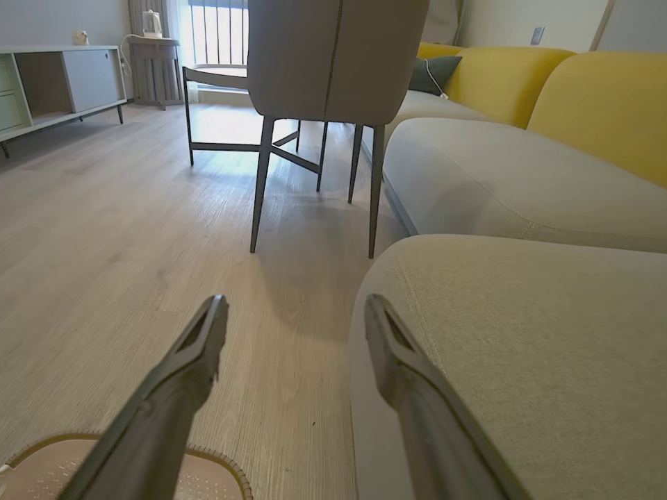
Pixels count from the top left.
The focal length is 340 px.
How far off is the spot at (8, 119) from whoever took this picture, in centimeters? about 142 centimeters
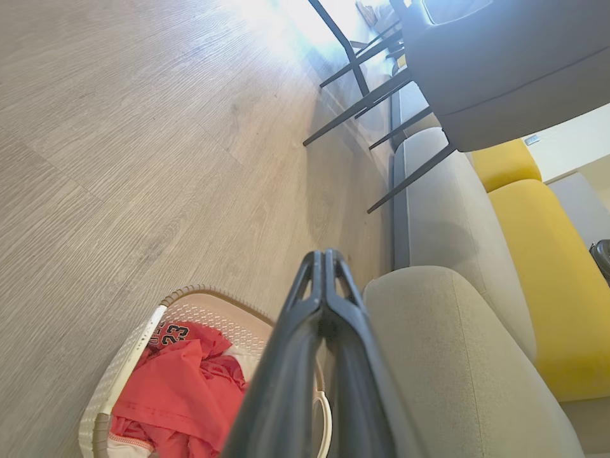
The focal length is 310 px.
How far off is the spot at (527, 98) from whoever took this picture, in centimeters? about 79 centimeters
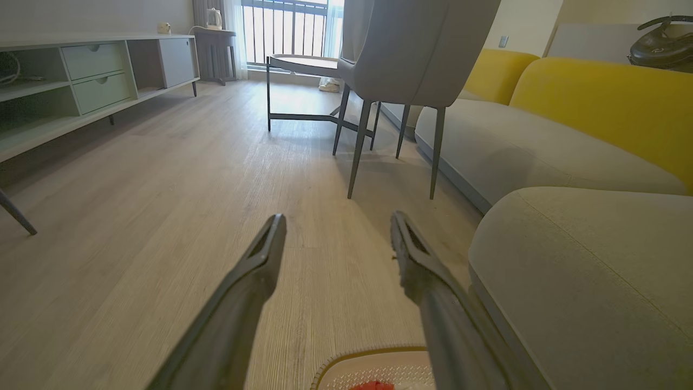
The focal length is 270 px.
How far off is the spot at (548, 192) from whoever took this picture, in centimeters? about 58 centimeters
